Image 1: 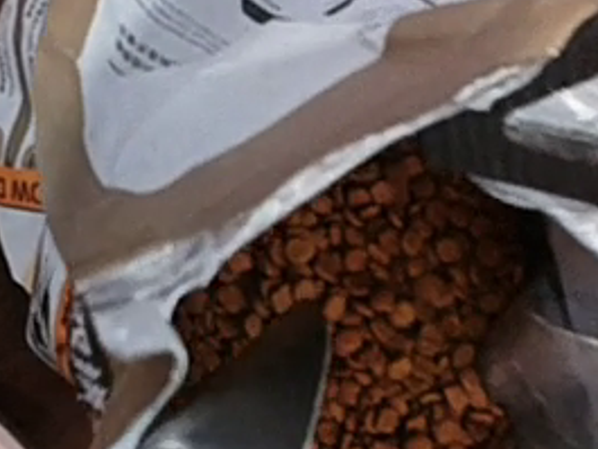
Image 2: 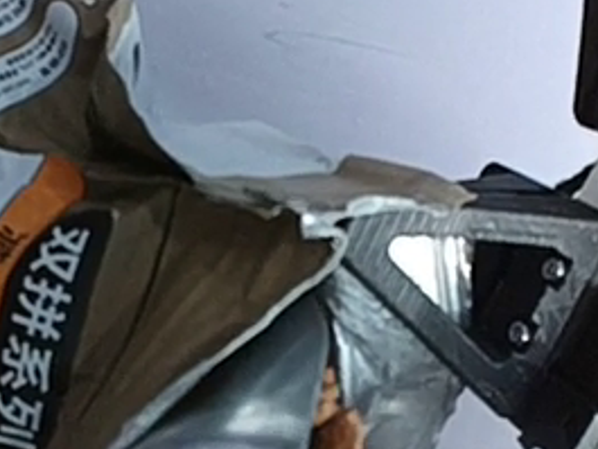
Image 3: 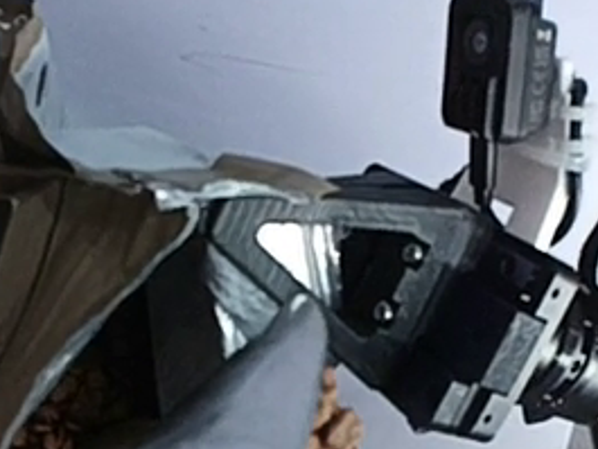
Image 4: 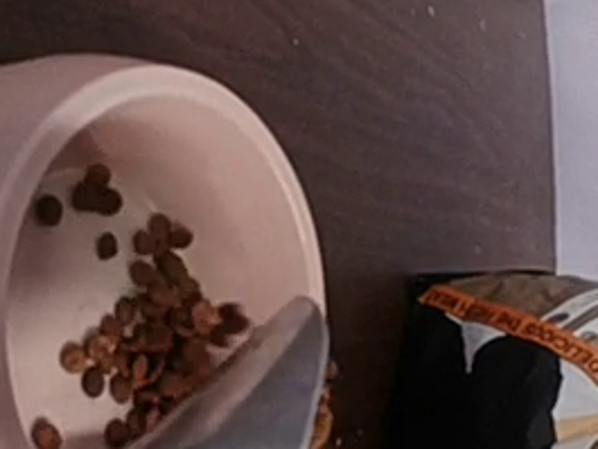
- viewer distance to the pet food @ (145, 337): 0.233 meters
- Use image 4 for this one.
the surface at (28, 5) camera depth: 0.219 meters
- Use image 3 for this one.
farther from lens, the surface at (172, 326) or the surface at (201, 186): the surface at (172, 326)
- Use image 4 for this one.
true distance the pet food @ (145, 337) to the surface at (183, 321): 0.015 meters
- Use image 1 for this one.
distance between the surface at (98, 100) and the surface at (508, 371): 0.130 meters
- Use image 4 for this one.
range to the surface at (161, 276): 0.244 meters
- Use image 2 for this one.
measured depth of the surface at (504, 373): 0.207 meters
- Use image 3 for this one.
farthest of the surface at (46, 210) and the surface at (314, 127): the surface at (314, 127)
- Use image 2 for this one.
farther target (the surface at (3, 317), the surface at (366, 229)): the surface at (366, 229)
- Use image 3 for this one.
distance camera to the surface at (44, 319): 0.159 meters
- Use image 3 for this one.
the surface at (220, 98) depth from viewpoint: 0.715 meters
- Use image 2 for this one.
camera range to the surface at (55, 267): 0.149 meters
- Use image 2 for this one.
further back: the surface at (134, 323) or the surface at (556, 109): the surface at (556, 109)
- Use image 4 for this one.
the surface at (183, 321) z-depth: 0.243 meters
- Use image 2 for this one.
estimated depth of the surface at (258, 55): 0.693 meters
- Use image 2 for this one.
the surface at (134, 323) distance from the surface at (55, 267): 0.025 meters
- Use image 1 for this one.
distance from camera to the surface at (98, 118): 0.142 meters
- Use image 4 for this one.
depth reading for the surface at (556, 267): 0.747 meters
